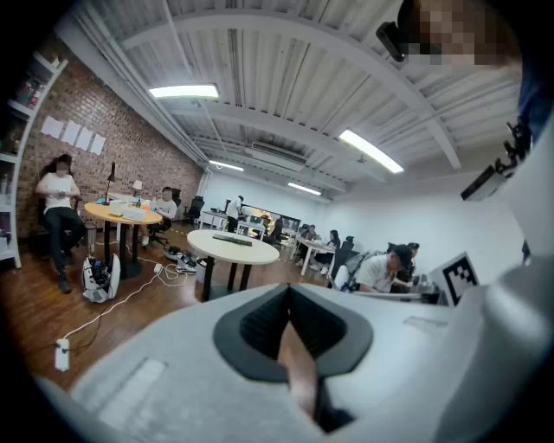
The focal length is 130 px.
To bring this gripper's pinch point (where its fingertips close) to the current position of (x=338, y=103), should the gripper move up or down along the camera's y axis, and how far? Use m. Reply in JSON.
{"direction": "up", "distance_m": 1.716}

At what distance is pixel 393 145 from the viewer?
5.701ft

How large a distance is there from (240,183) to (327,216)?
3669 mm

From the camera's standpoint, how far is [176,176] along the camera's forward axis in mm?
3239

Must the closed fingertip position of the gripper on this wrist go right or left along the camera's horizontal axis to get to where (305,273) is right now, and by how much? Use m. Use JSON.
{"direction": "right", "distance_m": 0.512}

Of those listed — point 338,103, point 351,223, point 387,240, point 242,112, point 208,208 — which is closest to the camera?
point 338,103

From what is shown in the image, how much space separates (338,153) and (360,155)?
547mm

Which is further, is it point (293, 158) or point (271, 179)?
point (271, 179)

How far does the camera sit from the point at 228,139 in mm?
3020

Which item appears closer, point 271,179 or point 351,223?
point 351,223

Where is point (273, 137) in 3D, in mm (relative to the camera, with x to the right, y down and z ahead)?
(-212, -1900, 2714)

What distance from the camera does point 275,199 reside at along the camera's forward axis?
5015mm

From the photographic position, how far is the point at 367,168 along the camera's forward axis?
2351 millimetres

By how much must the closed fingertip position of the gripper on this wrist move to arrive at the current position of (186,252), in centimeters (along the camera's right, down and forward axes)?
(-155.2, 47.3, 167.0)

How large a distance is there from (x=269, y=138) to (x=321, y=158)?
1.43 m

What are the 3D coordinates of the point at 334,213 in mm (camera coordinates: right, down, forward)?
(1905, -229, 4658)

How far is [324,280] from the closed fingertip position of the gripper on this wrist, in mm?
3133

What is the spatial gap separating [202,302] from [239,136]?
138.08 inches

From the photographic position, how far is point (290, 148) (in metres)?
3.05

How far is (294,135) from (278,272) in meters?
2.67

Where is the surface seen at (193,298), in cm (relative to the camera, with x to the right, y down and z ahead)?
(-97.9, 87.1, 113.2)

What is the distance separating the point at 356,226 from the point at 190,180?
5.77 m

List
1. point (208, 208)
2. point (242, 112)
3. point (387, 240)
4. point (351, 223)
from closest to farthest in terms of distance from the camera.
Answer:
point (242, 112) → point (387, 240) → point (351, 223) → point (208, 208)

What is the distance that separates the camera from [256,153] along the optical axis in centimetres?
299.5

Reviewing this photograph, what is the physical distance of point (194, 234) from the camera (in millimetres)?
1184

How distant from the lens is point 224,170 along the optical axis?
4.51 m

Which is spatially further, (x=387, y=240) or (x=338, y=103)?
(x=387, y=240)
